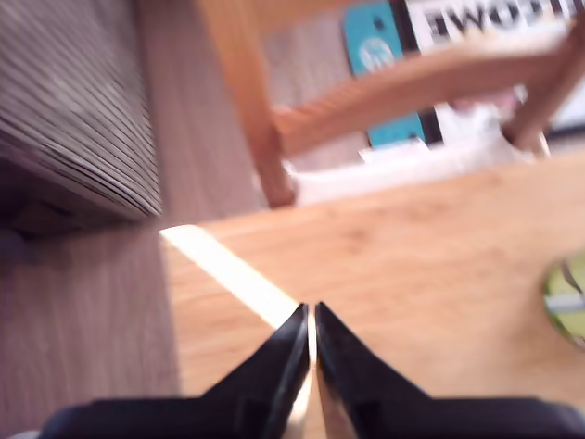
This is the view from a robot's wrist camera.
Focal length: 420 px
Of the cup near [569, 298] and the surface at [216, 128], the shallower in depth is the cup near [569, 298].
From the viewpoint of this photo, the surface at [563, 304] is 293 mm away.
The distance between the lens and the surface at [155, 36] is 1225 mm.
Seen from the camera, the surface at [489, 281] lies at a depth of 306 mm.
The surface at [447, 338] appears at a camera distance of 300 mm.
